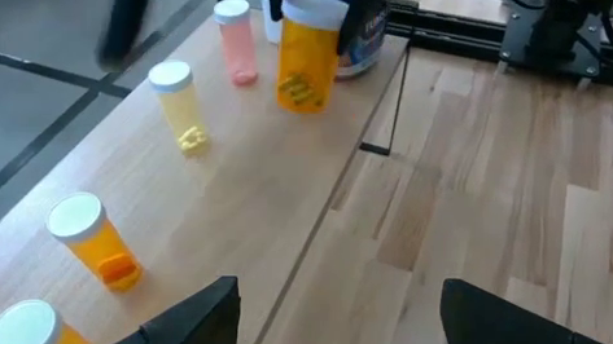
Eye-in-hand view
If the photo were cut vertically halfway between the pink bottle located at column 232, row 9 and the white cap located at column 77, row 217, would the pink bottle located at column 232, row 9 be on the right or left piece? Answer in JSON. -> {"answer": "right"}
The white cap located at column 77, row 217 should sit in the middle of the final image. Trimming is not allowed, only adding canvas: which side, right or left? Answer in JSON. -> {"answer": "left"}
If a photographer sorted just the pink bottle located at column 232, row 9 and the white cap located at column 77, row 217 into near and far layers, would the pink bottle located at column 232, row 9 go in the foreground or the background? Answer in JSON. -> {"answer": "the background"}
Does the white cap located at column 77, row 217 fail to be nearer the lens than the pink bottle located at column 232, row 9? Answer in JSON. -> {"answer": "no"}
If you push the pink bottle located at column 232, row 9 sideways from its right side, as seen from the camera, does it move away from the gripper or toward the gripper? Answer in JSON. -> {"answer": "away from the gripper"}
